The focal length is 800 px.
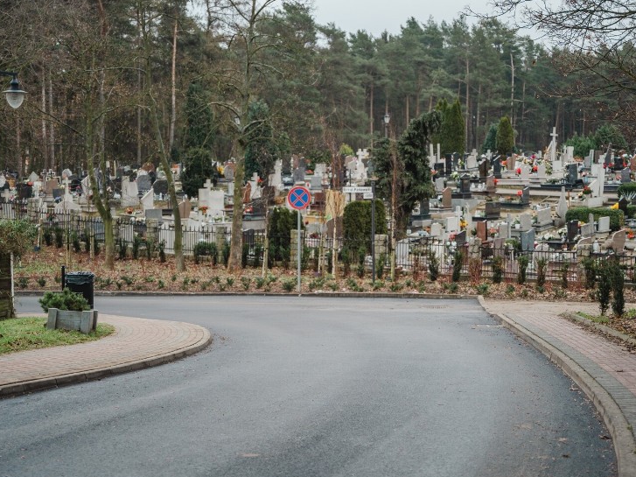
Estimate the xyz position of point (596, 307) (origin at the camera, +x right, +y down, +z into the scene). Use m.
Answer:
(6.93, 1.72, 20.13)

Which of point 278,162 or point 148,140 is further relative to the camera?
point 278,162

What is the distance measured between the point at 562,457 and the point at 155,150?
27321 millimetres

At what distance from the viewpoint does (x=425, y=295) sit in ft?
76.5

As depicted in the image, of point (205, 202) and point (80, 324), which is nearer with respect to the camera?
point (80, 324)

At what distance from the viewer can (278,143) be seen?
29080mm

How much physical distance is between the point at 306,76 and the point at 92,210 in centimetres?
1782

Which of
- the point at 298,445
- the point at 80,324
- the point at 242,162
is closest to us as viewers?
the point at 298,445

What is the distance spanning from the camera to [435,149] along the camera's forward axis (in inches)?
2798

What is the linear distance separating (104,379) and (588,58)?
8.02 m

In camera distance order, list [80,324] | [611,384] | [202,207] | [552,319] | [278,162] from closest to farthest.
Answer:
1. [611,384]
2. [80,324]
3. [552,319]
4. [202,207]
5. [278,162]

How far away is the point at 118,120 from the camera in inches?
2146

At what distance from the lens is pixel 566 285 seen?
78.9ft

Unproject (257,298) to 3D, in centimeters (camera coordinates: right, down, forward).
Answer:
(-175, 172, 2324)

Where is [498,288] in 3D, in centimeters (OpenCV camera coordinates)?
(538, 149, 2411)

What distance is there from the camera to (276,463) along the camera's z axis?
6.62 m

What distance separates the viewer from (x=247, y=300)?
22.4 m

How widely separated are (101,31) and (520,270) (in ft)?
59.9

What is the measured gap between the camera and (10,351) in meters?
11.7

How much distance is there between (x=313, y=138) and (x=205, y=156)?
625 inches

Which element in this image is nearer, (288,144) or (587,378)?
(587,378)

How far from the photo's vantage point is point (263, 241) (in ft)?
97.8

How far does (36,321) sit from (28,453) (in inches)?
309
